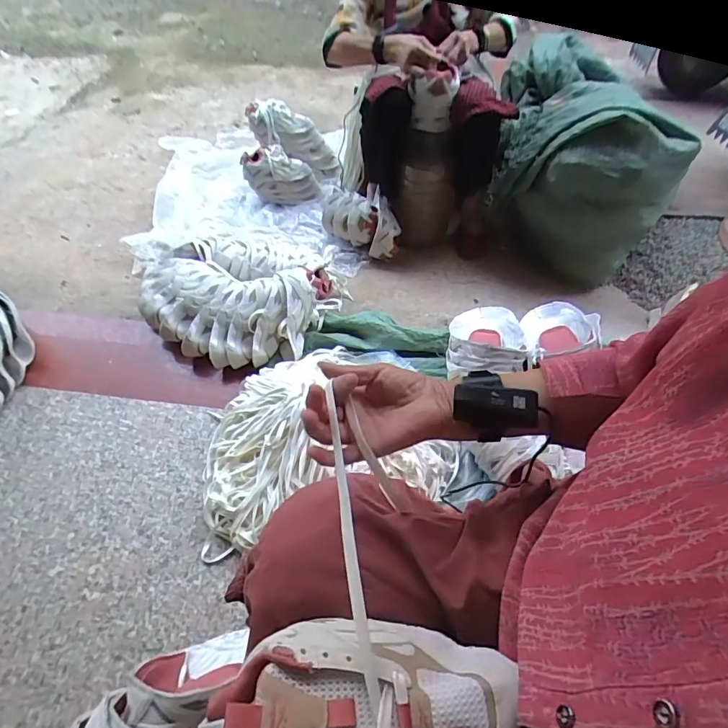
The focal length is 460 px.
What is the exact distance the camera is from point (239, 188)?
5.396 ft

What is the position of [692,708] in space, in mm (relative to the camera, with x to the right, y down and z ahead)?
(147, 155, 205)

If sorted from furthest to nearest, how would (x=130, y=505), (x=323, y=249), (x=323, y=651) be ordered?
(x=323, y=249) → (x=130, y=505) → (x=323, y=651)

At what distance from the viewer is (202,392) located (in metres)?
1.02

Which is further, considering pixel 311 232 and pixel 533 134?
pixel 311 232

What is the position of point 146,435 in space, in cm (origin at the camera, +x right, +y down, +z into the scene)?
(-45.6, 15.0, 95.6)

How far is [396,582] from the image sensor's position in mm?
389

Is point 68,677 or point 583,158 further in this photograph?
point 583,158

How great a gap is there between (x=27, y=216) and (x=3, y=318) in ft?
2.47

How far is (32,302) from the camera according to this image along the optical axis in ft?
4.12

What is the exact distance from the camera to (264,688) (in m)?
0.30

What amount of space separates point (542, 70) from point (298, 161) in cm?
80.2

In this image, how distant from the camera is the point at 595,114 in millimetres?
1125

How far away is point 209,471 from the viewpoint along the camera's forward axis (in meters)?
0.89

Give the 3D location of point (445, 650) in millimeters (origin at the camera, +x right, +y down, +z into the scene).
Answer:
(62, 217, 346)

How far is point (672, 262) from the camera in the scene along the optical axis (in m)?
1.50

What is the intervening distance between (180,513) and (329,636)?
2.043ft

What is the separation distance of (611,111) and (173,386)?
48.98 inches

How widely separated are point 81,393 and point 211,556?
50.3cm

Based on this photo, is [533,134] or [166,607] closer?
[166,607]

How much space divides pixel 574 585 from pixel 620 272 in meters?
1.39

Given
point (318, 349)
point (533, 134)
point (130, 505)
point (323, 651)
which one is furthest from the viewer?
point (533, 134)

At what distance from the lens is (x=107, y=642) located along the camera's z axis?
2.446ft
